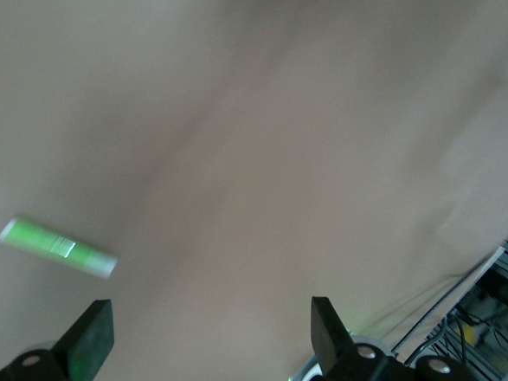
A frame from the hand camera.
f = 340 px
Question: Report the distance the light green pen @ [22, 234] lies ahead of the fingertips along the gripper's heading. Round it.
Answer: 0.22m.

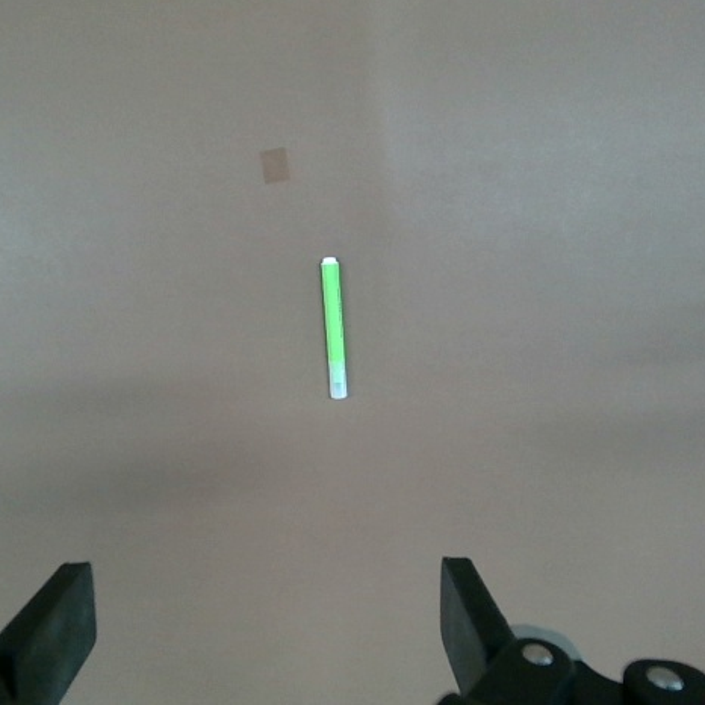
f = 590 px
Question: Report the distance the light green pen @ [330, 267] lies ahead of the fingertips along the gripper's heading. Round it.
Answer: 0.39m.

